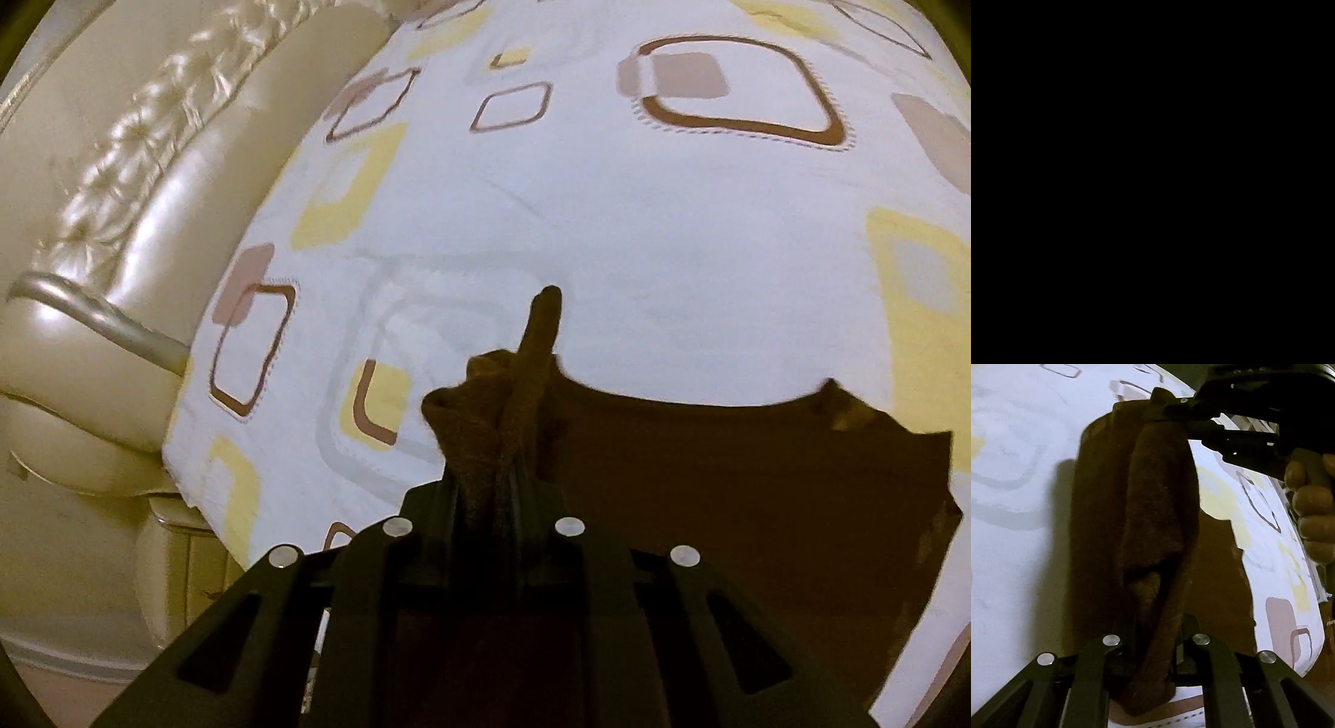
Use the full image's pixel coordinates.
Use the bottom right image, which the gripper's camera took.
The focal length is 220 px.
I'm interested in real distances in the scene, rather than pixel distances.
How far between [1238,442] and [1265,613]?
0.361m

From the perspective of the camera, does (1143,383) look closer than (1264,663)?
No

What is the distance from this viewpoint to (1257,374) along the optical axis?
3.08 inches

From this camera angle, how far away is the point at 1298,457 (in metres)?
0.096

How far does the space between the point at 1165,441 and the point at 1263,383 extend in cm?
7.6

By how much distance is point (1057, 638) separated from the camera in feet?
0.511

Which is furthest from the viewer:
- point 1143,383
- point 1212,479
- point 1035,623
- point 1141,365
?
point 1141,365

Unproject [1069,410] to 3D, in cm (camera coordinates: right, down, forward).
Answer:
(-14.4, -23.1, 29.4)

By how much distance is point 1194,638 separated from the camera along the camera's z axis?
0.080 metres

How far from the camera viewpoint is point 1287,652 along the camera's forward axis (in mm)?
376

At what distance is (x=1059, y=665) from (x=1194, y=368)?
2971 millimetres

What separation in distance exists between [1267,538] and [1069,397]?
24.37 inches

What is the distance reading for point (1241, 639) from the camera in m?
0.282

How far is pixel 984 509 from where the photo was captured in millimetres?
156

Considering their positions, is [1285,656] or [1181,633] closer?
[1181,633]

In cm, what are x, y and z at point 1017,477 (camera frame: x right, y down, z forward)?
(-15.0, -7.5, 19.2)

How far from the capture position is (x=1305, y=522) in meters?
0.092
